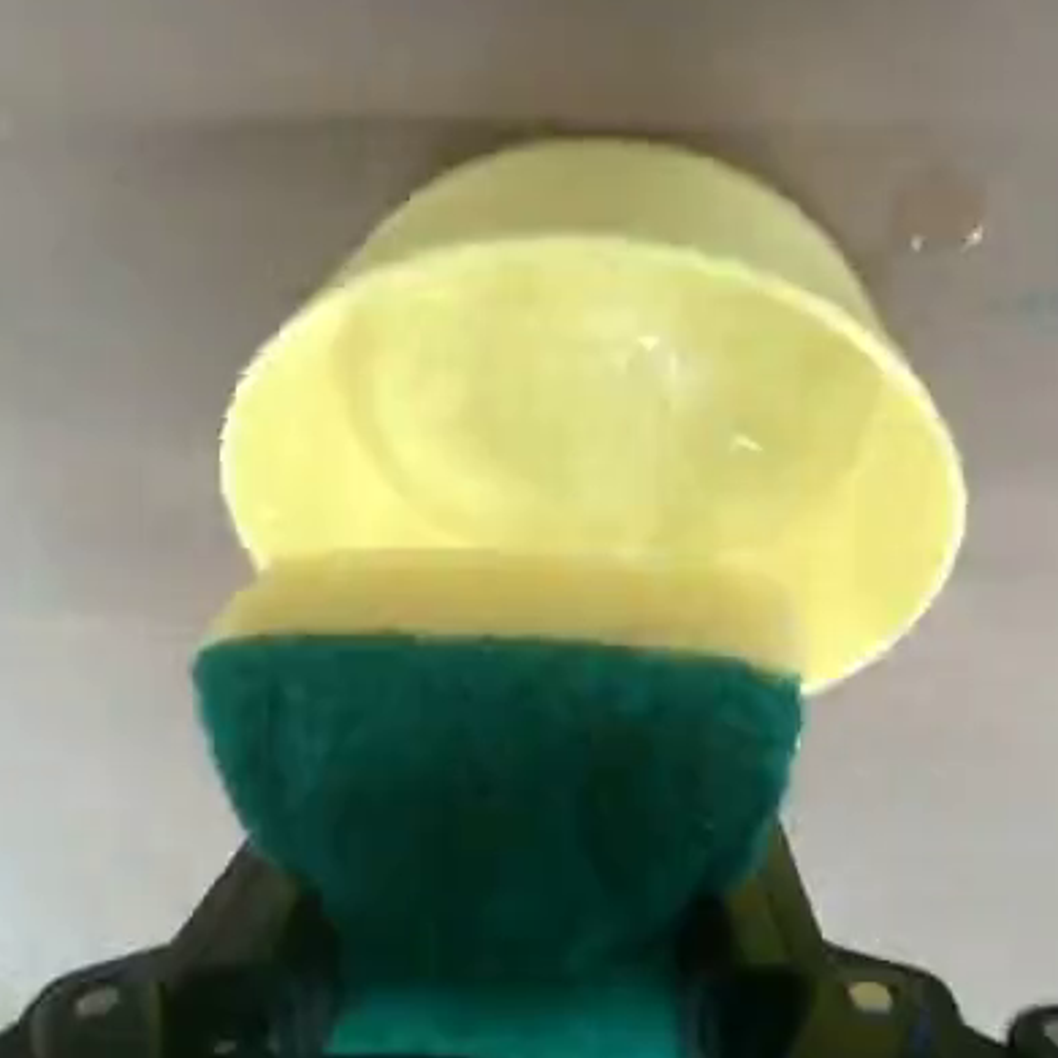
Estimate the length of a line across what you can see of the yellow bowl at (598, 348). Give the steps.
Actual size ≈ 9.4 cm
Edge pixels: (290, 317), (957, 465)
Size in pixels = √((957 - 290)² + (465 - 317)²) = 683 px
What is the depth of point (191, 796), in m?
0.367
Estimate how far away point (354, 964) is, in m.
0.121
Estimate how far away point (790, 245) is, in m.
0.147
